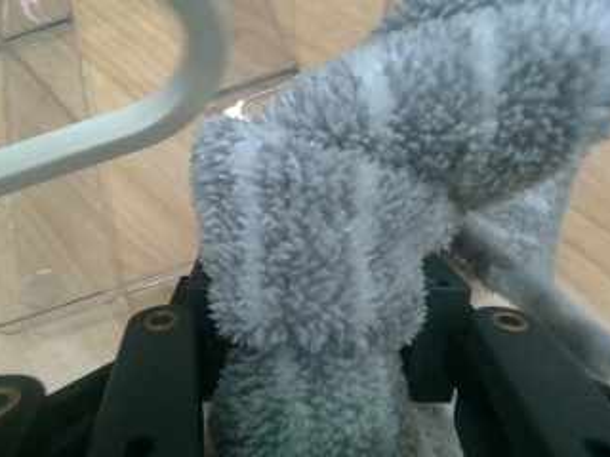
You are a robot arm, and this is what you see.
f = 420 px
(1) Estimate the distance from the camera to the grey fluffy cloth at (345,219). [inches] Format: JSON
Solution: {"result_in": 2.8}
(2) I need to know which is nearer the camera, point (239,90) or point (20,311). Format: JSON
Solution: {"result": "point (20,311)"}
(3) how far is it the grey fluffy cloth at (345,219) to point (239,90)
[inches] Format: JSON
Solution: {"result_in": 5.5}
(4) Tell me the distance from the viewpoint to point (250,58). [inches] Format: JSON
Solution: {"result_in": 7.8}
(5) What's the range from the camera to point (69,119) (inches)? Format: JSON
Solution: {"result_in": 7.6}
